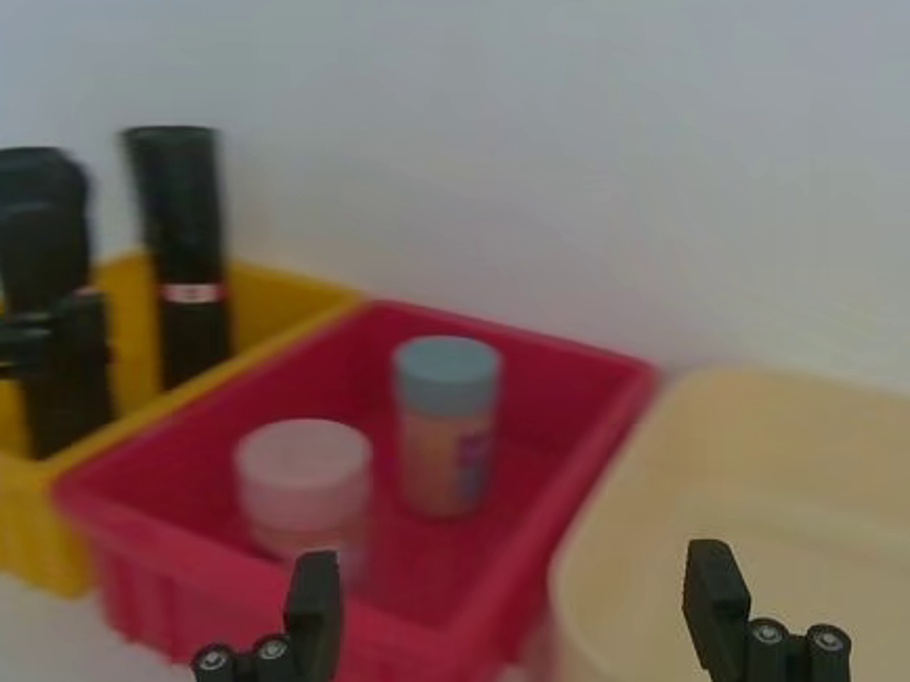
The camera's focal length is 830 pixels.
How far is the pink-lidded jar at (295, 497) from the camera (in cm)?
30.5
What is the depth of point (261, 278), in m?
0.522
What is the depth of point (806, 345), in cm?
41.4
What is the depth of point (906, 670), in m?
0.345
